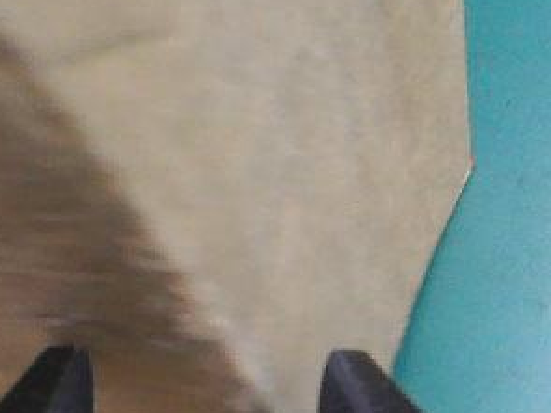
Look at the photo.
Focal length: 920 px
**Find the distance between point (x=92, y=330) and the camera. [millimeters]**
It's about 119 mm away.

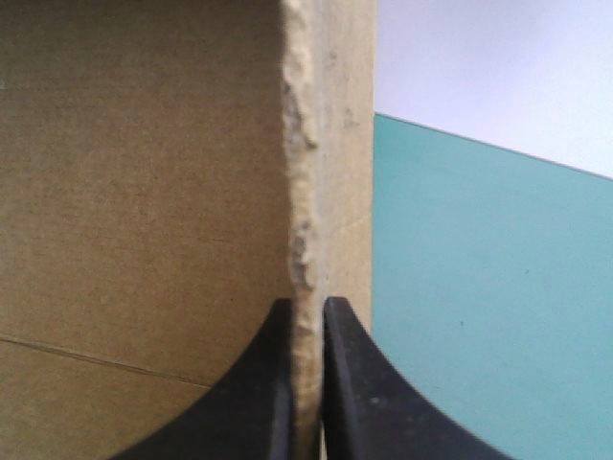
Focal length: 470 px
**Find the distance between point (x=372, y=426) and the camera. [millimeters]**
It's about 67 mm away.

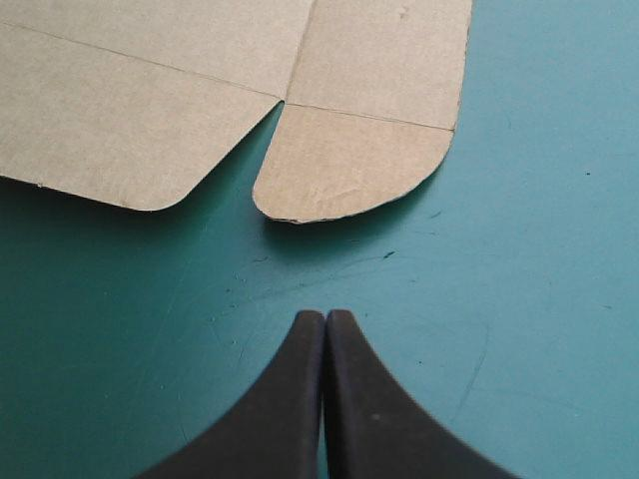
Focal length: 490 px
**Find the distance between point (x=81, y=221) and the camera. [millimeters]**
It's about 253 mm away.

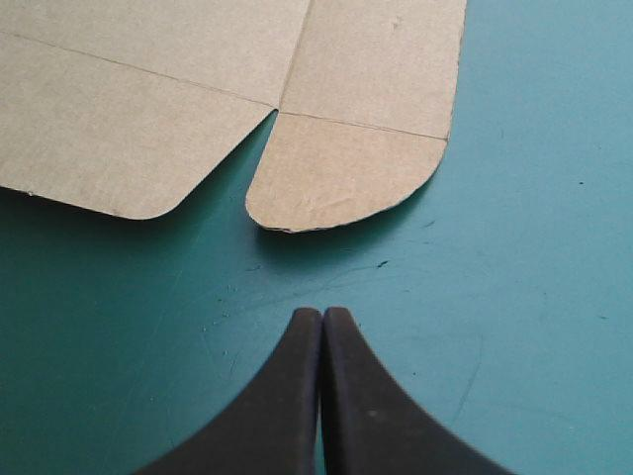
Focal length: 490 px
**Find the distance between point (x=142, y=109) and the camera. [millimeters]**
It's about 274 mm away.

